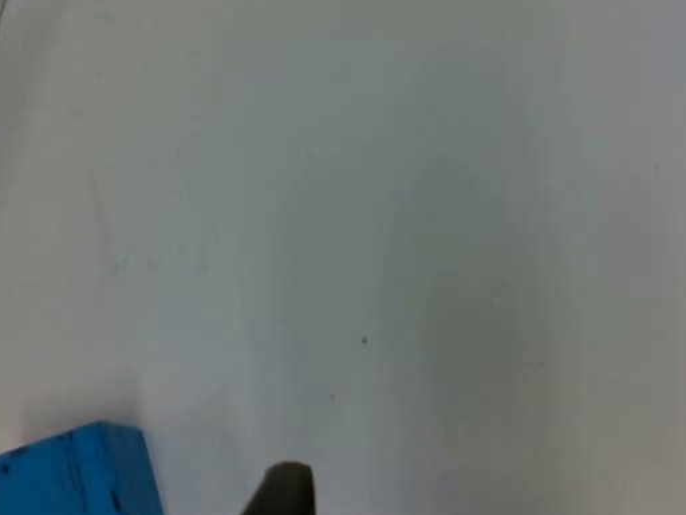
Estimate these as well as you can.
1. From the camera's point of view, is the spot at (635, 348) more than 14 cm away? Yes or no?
yes
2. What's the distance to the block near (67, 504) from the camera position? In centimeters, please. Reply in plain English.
The block near (67, 504) appears at a camera distance of 28.1 cm.
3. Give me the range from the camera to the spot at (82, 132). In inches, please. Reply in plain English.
The spot at (82, 132) sits 14.8 in from the camera.
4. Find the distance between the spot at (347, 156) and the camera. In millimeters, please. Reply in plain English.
In camera coordinates, the spot at (347, 156) has a depth of 366 mm.
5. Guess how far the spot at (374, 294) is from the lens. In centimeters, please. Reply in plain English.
Seen from the camera, the spot at (374, 294) lies at a depth of 34.6 cm.
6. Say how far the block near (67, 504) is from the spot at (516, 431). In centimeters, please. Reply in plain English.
Measured point to point, the block near (67, 504) and the spot at (516, 431) are 17.2 cm apart.
